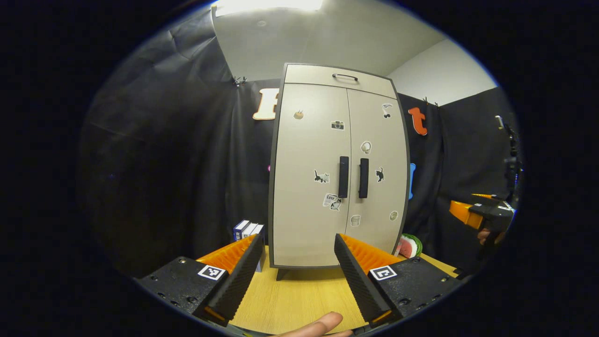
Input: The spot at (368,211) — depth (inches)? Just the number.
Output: 19.2
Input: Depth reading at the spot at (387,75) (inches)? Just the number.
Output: 75.8
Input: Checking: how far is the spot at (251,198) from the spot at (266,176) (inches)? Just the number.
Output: 7.8
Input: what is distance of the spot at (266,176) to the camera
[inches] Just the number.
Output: 38.5
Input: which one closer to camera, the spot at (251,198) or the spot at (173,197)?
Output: spot at (173,197)
